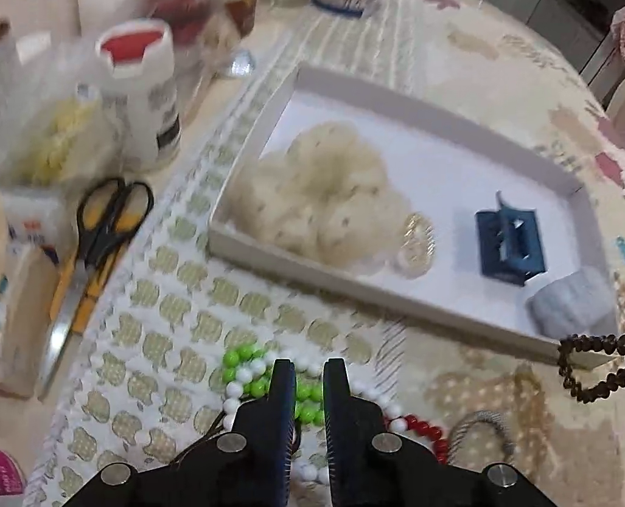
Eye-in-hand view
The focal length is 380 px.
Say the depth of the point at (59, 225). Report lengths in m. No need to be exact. Depth: 0.20 metres.
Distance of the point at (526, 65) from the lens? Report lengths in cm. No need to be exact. It's roughly 56 centimetres from the lens.
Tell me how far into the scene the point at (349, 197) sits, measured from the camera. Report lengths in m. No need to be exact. It's 0.25 metres away.
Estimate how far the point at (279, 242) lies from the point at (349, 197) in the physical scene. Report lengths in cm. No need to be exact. About 6 centimetres apart.
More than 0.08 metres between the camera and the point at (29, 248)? yes
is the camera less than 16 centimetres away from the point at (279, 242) no
